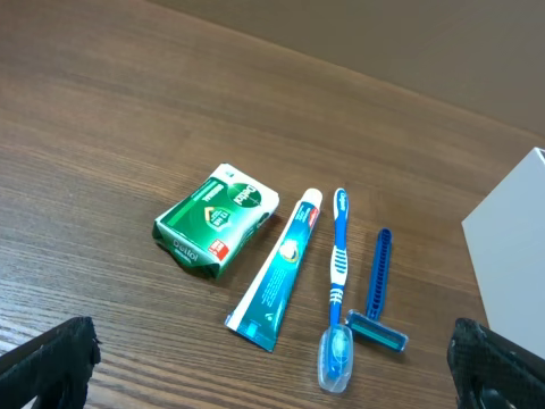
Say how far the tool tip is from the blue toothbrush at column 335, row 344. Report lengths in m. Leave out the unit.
0.149
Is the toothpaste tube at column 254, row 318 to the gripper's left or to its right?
left
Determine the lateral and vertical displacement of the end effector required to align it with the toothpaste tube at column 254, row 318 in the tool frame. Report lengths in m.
left 0.012, down 0.098
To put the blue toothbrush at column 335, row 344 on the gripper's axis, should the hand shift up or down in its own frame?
down
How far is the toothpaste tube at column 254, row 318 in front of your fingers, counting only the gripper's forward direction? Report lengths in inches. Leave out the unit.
4.4
